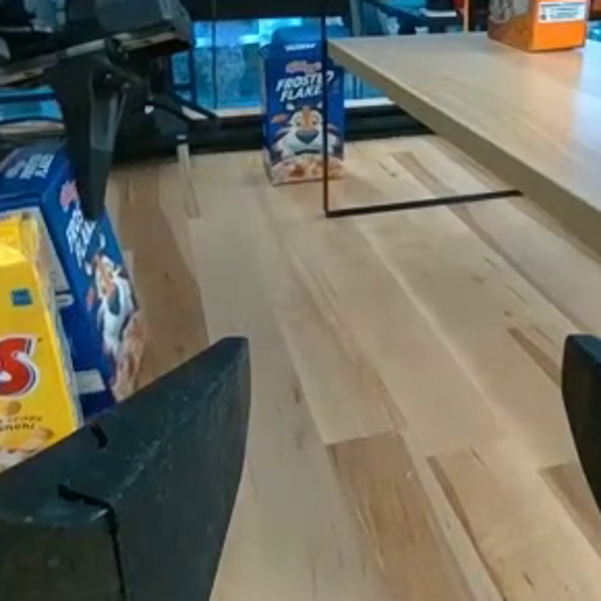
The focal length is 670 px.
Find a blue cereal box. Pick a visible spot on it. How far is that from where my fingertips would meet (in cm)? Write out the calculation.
Where the fingertips would meet: at (417, 361), depth ≈ 10.9 cm
Blue cereal box: at (293, 88), depth ≈ 61.9 cm
Forward = object depth − fingertip depth = 61.9 − 10.9 = 51.0 cm
Right of the fingertips ≈ -6.4 cm
Down from the fingertips ≈ -16.5 cm
Distance = √(forward² + right² + down²) = √(51.0² + (-6.4)² + (-16.5)²) = 54.0 cm
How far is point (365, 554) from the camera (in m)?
0.27
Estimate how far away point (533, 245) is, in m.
0.53
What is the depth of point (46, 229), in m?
0.28
